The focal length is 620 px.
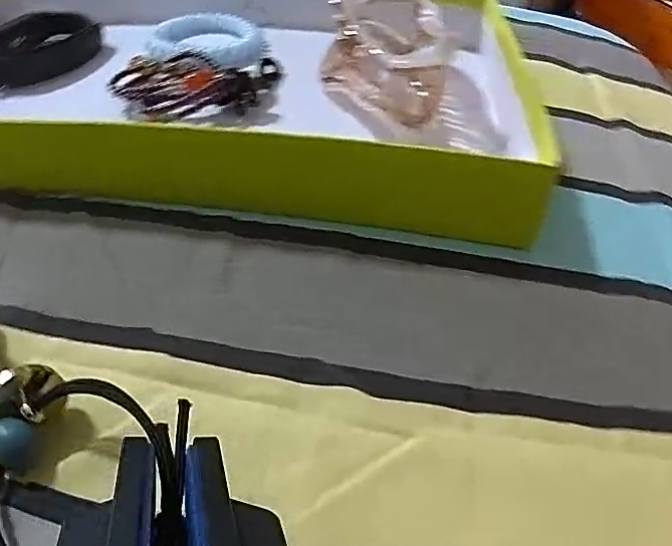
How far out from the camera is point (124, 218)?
19.5 cm

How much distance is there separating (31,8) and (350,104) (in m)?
0.196

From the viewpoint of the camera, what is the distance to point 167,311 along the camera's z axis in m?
0.169

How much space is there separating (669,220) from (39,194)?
0.241m

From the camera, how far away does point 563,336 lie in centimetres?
17.7

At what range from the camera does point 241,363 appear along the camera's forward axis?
0.160 meters

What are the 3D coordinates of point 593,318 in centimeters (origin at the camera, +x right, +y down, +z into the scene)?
(8.2, 1.3, 18.3)

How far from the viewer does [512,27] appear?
0.329 metres

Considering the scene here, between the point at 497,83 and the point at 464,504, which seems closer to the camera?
the point at 464,504

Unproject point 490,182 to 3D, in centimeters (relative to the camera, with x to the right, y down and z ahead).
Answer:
(4.8, -2.7, 18.3)

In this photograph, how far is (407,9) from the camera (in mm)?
251

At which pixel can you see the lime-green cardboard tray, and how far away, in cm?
[169,175], 18.9 cm

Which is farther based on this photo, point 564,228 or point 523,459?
point 564,228

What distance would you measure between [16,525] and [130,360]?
0.054 meters

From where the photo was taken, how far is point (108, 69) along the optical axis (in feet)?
0.853

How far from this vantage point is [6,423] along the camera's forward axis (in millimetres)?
127

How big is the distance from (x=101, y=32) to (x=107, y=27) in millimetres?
30

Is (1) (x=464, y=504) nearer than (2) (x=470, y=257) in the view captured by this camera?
Yes
